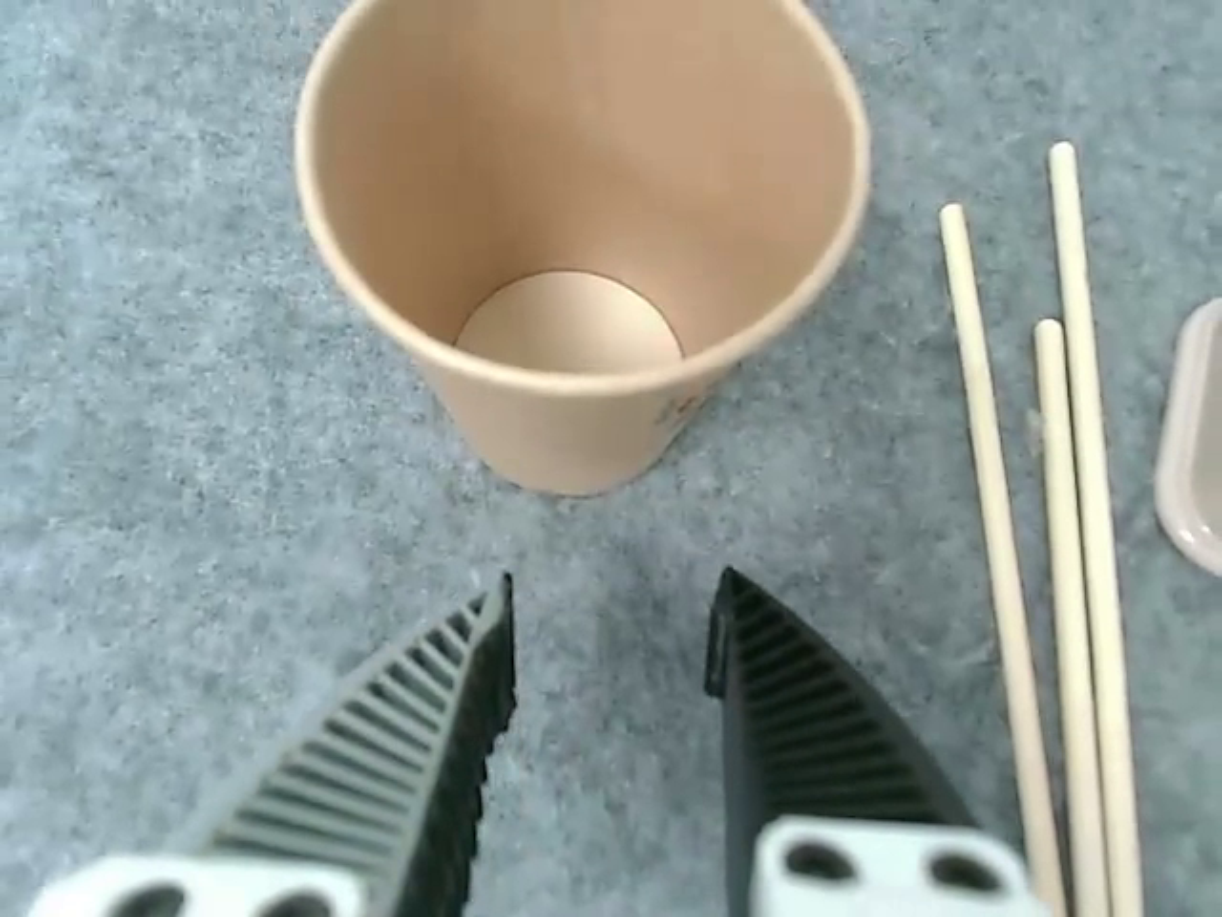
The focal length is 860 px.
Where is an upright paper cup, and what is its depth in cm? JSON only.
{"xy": [571, 247], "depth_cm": 19.1}
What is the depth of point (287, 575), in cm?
18.1
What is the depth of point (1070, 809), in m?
0.18
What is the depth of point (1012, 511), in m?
0.20
